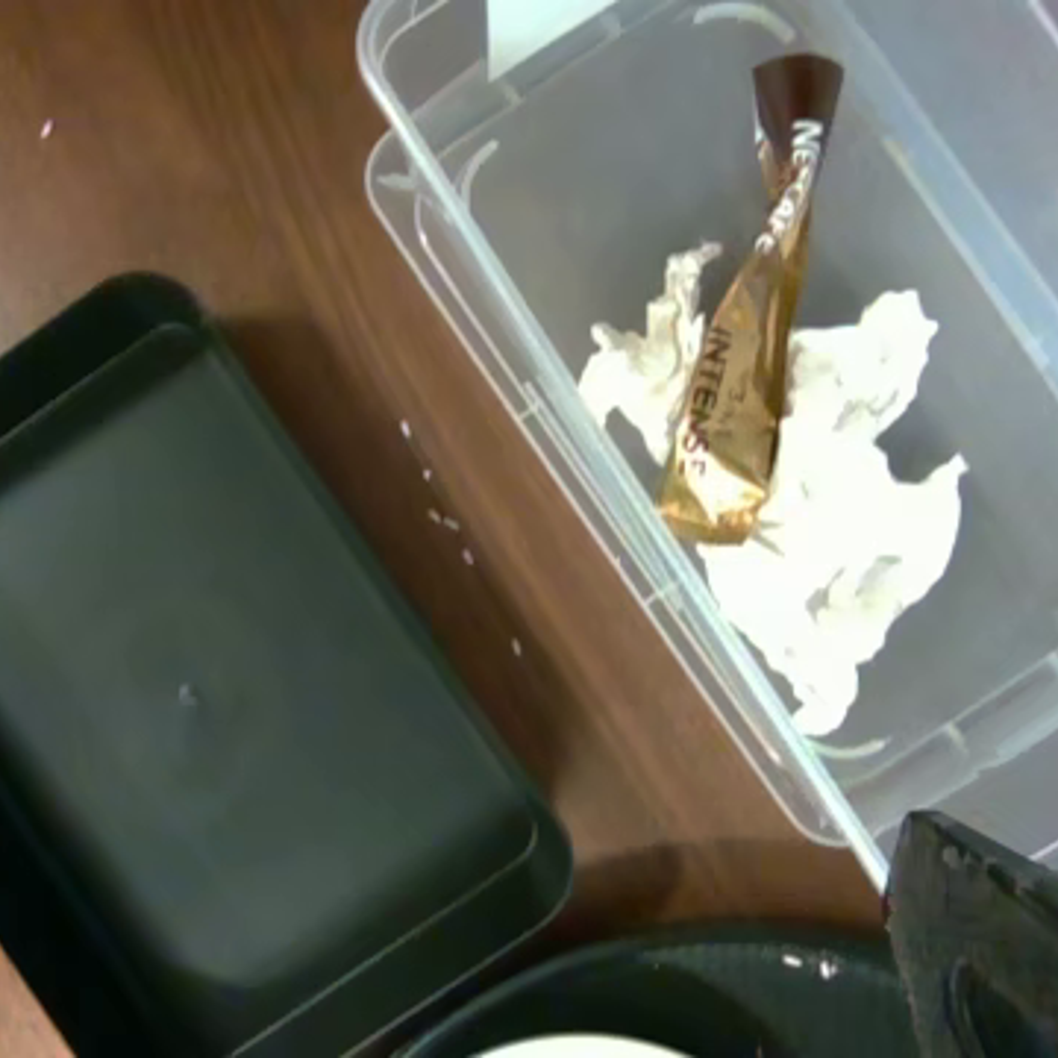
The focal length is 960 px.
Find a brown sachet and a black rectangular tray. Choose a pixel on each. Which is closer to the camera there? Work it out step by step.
Brown sachet: at (715, 483), depth ≈ 33.3 cm
Black rectangular tray: at (116, 642), depth ≈ 37.0 cm
Compare the depths: 33.3 < 37.0
Closer: brown sachet
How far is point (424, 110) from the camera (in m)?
0.349
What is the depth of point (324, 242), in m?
0.373
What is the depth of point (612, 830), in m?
0.365
